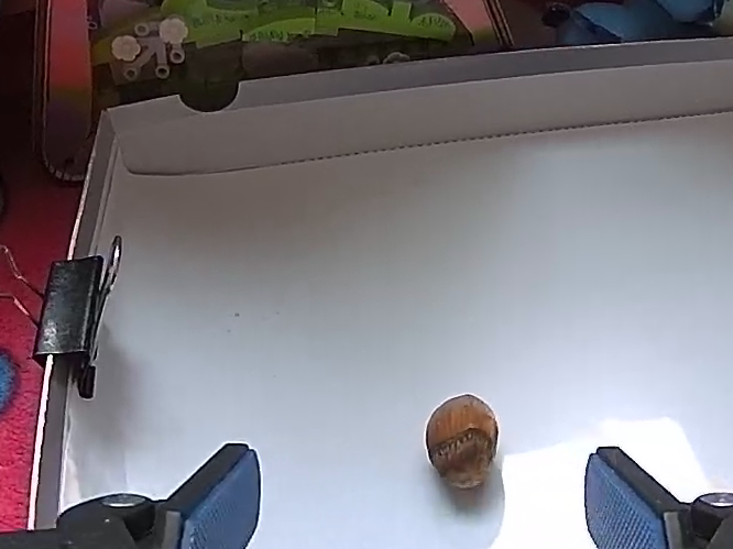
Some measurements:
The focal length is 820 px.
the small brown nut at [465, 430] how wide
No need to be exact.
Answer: 17 millimeters
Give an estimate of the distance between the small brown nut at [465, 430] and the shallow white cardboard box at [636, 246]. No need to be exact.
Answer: 96 millimeters
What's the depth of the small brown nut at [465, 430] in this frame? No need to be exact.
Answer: 191 millimeters
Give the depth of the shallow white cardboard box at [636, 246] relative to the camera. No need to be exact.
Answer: 255 millimeters
